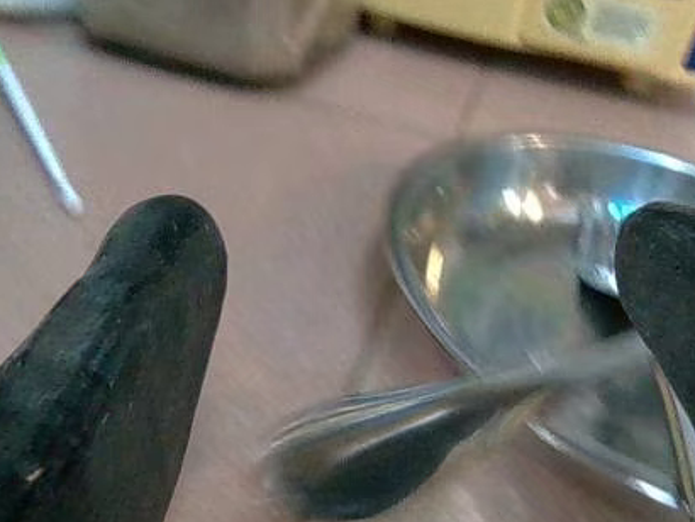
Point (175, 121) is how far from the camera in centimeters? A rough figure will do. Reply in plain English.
27 cm.
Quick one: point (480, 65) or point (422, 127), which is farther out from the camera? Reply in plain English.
Point (480, 65) is further.
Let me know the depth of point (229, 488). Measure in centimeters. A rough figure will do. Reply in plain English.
15 cm from the camera.
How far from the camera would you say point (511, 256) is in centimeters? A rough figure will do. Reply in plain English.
It's about 22 cm away.
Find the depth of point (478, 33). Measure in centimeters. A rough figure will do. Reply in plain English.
Roughly 35 cm.
